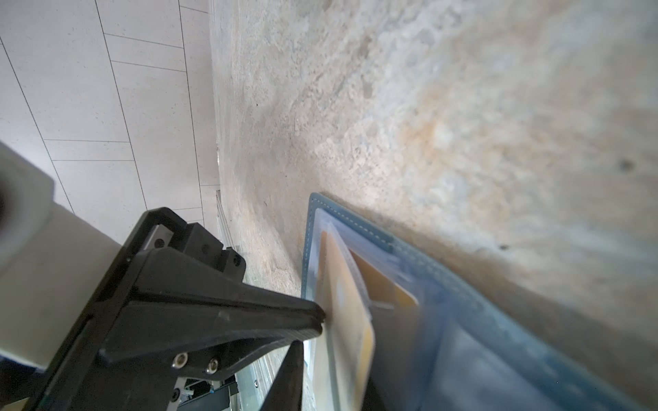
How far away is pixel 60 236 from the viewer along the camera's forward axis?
0.09 m

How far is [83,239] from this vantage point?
9.8 centimetres

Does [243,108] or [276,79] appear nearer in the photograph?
[276,79]

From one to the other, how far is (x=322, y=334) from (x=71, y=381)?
9.1cm

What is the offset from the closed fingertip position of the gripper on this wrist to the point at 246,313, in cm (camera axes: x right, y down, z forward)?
(-2.7, -1.7, -0.3)

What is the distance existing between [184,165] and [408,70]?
0.60 m

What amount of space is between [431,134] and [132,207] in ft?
2.23

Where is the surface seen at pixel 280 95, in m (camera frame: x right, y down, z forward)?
(-0.024, -0.078, 0.153)

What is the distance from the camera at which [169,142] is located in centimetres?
51.7

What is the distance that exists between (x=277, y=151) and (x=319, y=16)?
0.08 metres

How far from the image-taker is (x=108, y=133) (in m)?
0.47

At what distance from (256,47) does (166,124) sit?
42.1 centimetres

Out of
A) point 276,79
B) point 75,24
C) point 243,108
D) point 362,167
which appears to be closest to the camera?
point 362,167

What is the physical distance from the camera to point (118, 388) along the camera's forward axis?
0.290 ft

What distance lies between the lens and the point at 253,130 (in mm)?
225

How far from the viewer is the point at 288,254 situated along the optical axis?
17.7 cm

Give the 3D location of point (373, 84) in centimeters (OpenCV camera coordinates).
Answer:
(1.9, -4.4, 7.9)

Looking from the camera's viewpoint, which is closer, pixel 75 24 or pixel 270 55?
pixel 270 55

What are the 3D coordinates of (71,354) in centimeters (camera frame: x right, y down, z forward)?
(-9.2, 4.6, 8.6)

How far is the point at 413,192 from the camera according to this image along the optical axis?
6.9 cm

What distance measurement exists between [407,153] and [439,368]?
0.187 ft

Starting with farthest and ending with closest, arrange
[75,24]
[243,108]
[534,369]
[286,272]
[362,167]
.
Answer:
[75,24], [243,108], [286,272], [362,167], [534,369]

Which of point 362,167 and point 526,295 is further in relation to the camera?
point 362,167

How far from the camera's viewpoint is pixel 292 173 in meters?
0.15

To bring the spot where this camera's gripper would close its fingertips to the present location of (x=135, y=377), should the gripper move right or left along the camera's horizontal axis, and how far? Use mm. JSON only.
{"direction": "left", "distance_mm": 72}

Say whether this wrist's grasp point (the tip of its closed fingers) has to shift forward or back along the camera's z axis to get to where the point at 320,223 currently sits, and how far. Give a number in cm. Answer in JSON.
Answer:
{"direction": "forward", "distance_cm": 2.3}

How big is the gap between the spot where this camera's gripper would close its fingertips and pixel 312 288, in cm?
3.9
